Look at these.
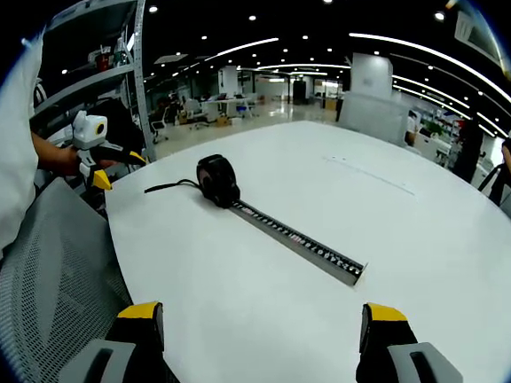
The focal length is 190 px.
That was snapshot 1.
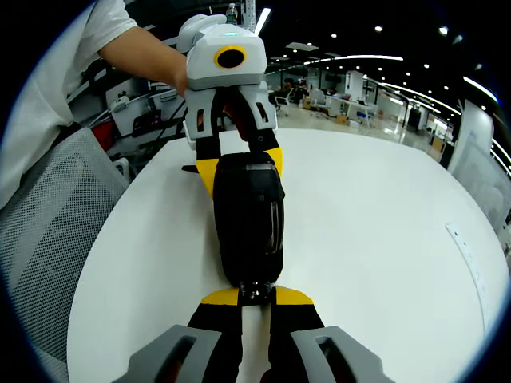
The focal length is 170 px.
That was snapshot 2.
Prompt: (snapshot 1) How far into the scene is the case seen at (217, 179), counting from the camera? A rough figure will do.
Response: 0.33m.

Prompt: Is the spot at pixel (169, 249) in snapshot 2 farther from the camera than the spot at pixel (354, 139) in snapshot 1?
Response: No.

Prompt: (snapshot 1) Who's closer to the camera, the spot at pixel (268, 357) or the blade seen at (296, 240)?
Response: The spot at pixel (268, 357).

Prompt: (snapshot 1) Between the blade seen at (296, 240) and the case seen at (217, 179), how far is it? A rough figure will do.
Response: 0.17m.

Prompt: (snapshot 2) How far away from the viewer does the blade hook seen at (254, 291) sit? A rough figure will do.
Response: 0.11m.

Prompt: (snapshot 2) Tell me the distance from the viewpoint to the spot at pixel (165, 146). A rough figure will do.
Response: 0.44m.

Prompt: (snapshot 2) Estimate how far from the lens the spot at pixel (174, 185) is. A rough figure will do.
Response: 0.26m.

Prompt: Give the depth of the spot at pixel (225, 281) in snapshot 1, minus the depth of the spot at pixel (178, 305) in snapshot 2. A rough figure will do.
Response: 0.08m.

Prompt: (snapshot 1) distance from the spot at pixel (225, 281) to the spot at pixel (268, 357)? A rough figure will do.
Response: 0.10m.

